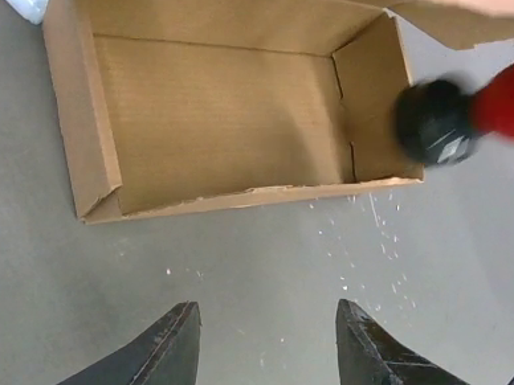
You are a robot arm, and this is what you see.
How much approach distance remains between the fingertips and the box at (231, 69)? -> 17.6 cm
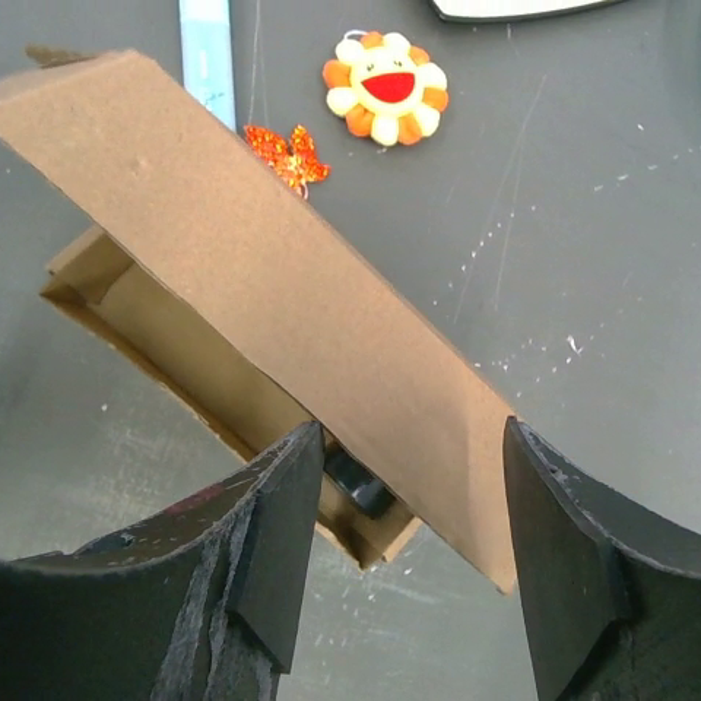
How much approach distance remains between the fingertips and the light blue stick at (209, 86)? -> 20.1 cm
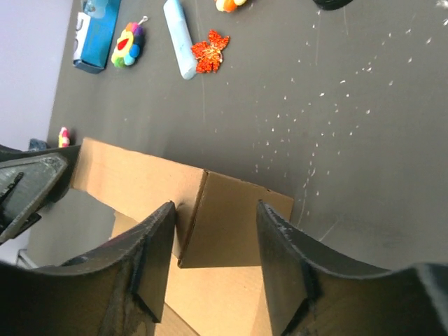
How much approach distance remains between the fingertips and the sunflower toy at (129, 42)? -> 32.0 cm
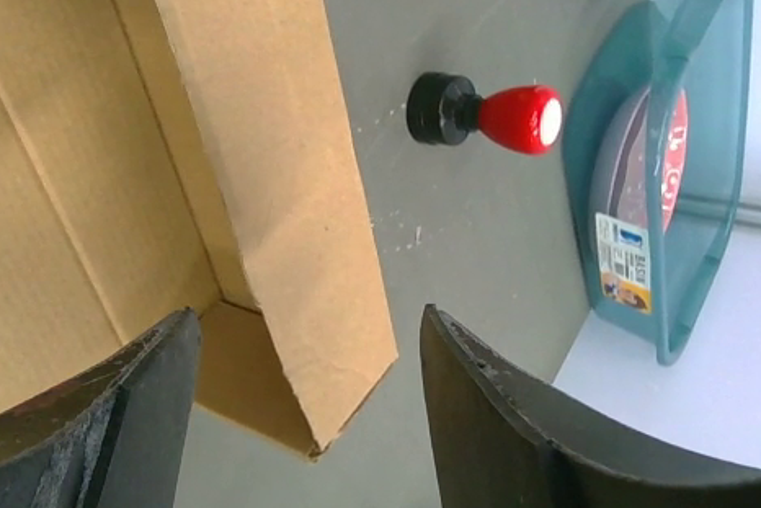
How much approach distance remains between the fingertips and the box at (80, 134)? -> 8.8 cm
